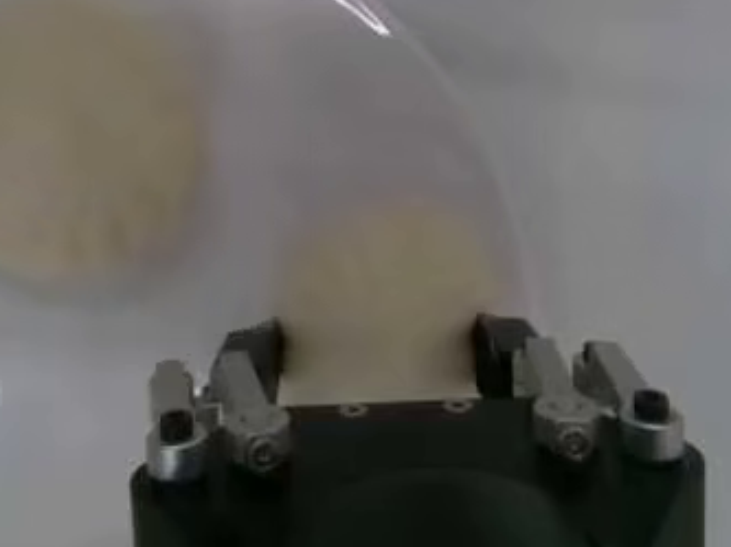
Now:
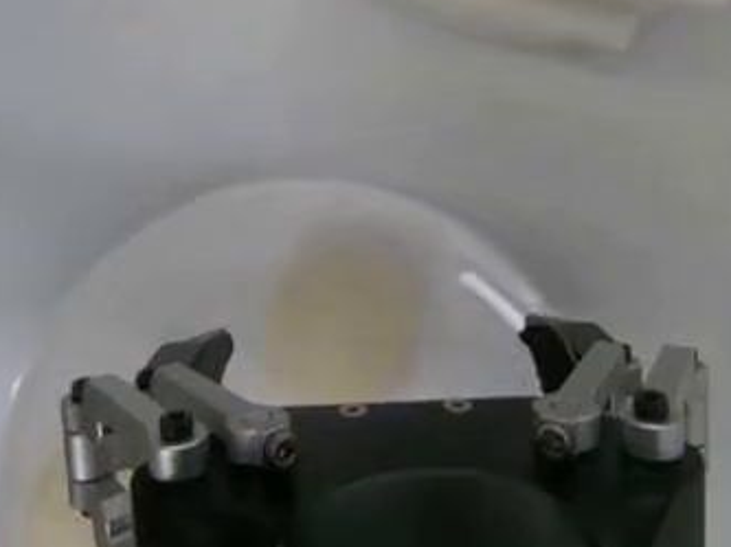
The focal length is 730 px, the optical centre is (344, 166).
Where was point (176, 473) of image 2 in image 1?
on the gripper
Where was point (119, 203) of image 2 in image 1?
out of view
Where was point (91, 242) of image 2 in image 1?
out of view
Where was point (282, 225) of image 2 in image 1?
out of view
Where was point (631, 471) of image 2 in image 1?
on the gripper
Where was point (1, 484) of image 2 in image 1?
out of view
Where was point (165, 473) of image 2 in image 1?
on the gripper
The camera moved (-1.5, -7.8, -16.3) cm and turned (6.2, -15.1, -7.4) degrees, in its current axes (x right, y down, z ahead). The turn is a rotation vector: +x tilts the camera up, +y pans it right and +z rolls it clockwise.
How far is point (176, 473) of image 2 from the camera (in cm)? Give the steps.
Same point in image 1: it moves with the camera, so can't triangulate
Depth by eye ≈ 14.2 cm
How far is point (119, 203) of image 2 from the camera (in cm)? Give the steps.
Same point in image 1: out of view, so can't triangulate
Depth by eye ≈ 39.9 cm
